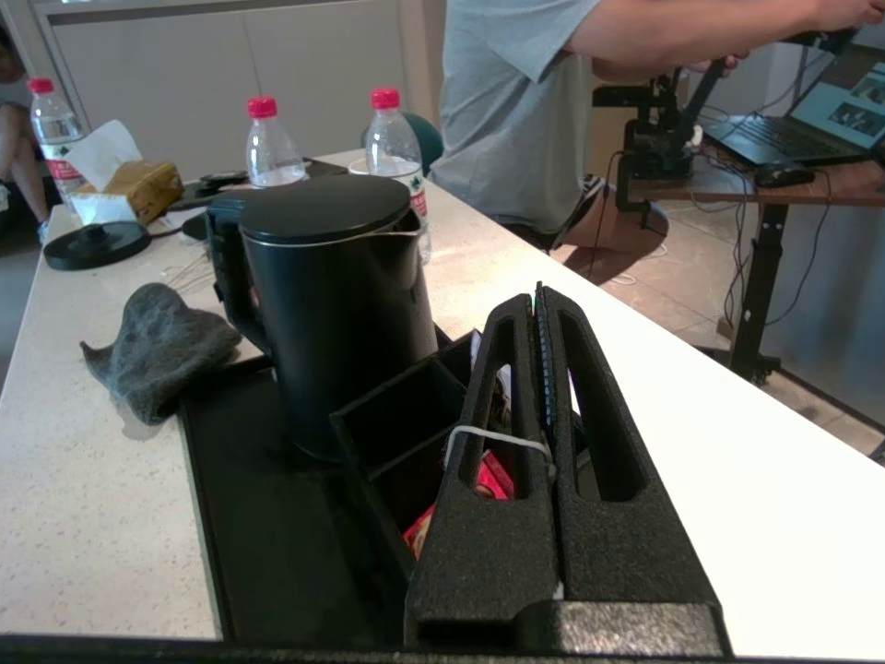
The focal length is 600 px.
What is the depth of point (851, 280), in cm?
151.5
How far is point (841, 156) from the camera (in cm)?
111.1
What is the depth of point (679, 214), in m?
2.715
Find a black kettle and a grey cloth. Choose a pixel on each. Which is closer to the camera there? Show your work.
Black kettle: at (318, 233), depth ≈ 36.5 cm
Grey cloth: at (174, 342), depth ≈ 57.3 cm
Compare the depths: 36.5 < 57.3
Answer: black kettle
